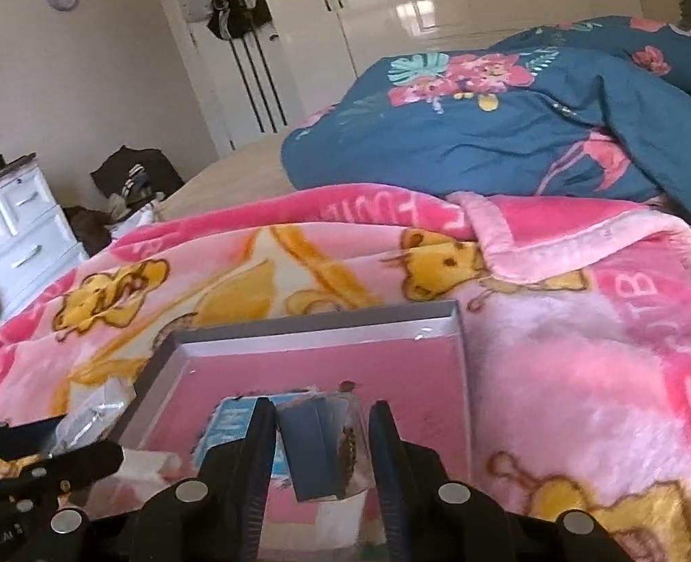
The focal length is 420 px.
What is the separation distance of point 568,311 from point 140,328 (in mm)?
519

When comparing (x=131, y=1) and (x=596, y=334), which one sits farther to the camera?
(x=131, y=1)

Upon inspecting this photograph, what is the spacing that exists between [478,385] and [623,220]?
0.861 ft

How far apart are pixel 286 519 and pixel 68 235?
1682 mm

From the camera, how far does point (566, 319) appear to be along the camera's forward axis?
1.082 feet

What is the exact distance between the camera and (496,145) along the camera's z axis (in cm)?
50.2

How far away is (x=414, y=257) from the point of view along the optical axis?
0.465 m

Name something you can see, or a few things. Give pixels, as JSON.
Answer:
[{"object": "clear sleeve", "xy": [319, 447]}]

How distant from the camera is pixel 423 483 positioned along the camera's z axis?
0.256 feet

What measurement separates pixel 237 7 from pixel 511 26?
199.3 cm

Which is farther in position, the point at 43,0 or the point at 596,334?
the point at 43,0

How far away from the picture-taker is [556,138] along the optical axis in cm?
49.5

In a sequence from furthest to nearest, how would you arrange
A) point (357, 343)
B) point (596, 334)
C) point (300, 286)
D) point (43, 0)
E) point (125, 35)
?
point (125, 35) → point (43, 0) → point (300, 286) → point (357, 343) → point (596, 334)

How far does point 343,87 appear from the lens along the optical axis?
96.95 inches

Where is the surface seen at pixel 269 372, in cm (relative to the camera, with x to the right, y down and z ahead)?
(-7.2, 8.7, 38.8)

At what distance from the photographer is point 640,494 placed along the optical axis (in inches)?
7.49

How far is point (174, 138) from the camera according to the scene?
2.826m

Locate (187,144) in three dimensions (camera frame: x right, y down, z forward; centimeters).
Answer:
(-121.0, -108.1, 298.6)
